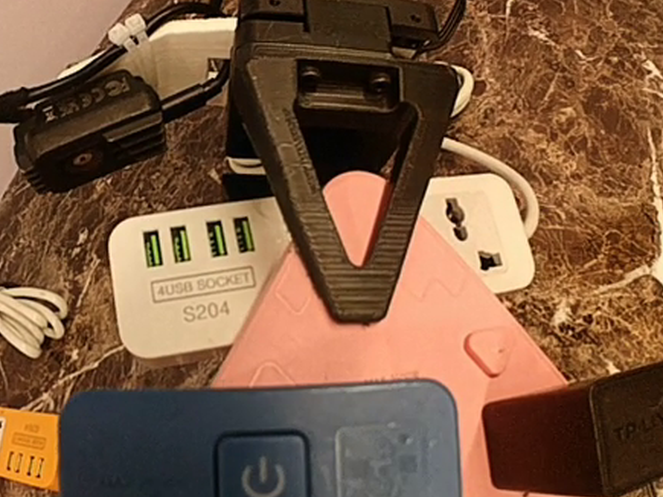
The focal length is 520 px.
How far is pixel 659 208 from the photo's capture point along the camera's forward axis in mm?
269

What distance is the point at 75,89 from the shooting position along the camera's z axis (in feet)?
0.516

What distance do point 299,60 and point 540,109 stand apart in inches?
9.58

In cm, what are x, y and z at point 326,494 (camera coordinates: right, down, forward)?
(0.0, 3.0, 6.0)

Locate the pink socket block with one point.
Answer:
[393, 374]

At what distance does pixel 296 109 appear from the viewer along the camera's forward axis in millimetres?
147

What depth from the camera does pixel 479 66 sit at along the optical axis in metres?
0.363

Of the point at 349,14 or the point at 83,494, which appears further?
the point at 349,14

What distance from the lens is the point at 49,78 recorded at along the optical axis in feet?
1.843

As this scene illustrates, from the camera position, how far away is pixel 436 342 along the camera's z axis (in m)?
0.144

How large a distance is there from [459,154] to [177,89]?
0.638 feet

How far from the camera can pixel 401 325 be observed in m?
0.143

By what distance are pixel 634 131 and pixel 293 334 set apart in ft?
0.923

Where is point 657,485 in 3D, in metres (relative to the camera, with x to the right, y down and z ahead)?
(0.161, 0.108, 0.201)

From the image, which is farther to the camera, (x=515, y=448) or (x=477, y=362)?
(x=477, y=362)

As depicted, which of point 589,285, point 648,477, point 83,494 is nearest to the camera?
point 83,494

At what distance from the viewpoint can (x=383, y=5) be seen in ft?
0.509
